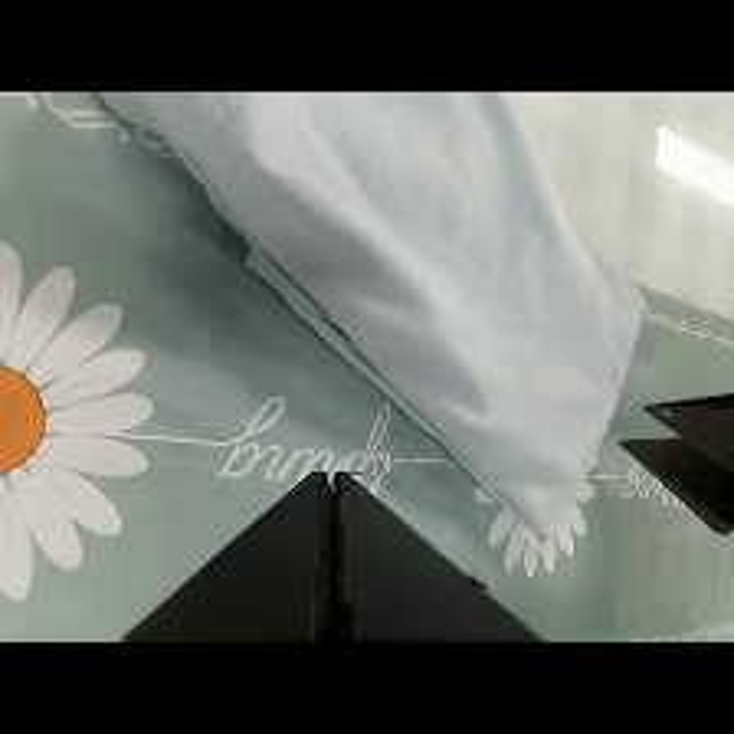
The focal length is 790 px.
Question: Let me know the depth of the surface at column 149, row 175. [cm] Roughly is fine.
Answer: 31 cm

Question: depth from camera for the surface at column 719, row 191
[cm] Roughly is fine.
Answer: 63 cm

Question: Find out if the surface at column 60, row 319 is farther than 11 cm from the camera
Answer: yep

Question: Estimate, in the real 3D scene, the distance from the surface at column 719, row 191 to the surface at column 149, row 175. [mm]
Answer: 502 mm

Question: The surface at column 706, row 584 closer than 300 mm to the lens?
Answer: nope

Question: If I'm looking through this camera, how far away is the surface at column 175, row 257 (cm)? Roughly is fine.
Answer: 31 cm

